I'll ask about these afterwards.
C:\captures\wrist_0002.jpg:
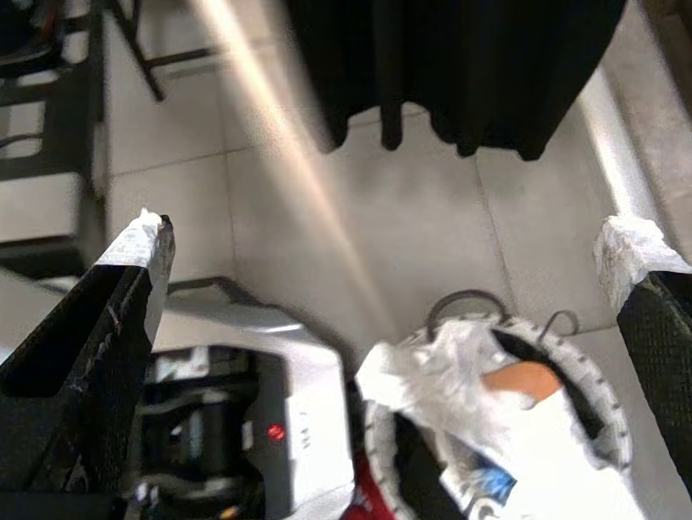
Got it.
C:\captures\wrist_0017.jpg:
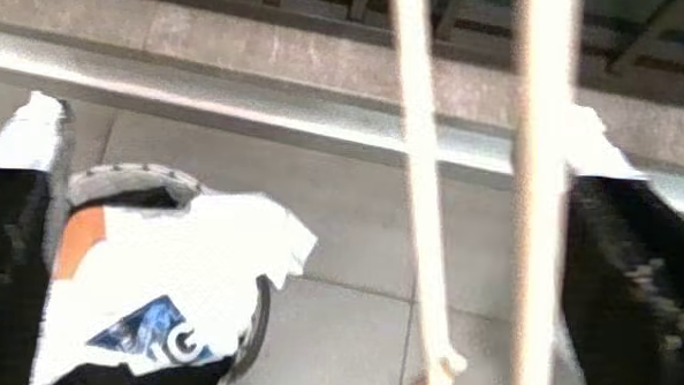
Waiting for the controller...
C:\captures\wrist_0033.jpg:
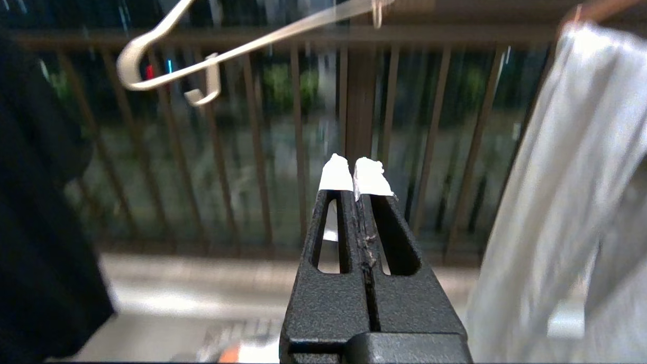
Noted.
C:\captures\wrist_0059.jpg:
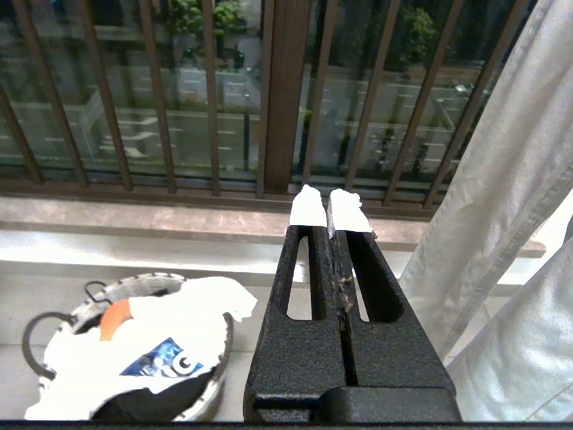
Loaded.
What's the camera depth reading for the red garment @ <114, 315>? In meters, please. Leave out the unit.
0.85
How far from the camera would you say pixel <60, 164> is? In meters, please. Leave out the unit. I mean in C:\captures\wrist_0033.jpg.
0.69
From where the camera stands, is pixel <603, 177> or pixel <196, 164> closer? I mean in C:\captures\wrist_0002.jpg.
pixel <603, 177>
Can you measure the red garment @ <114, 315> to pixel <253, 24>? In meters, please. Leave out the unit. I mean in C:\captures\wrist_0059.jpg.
0.71
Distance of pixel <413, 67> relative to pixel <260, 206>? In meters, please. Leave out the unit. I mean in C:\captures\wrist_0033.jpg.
0.68
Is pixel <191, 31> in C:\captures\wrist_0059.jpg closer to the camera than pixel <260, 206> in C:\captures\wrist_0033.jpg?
yes
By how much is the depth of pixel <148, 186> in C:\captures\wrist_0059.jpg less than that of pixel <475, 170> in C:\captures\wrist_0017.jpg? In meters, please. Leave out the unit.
0.18
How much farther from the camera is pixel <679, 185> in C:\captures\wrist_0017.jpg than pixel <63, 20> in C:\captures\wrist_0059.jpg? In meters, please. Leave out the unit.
0.35
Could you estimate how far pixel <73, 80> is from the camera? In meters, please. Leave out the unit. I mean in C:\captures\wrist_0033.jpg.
1.01
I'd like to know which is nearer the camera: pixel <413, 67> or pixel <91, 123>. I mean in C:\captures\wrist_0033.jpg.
pixel <413, 67>
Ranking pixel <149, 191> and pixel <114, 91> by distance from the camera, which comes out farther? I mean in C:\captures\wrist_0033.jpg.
pixel <149, 191>
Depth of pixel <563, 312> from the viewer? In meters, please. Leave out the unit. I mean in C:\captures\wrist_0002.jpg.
1.15
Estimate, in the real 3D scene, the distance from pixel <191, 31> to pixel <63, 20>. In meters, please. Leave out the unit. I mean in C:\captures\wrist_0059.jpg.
0.28
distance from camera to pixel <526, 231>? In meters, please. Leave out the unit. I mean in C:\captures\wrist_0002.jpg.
1.23
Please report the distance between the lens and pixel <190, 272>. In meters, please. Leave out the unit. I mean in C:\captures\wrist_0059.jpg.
1.29
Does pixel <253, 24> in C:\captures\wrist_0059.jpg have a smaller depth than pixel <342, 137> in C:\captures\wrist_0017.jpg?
yes
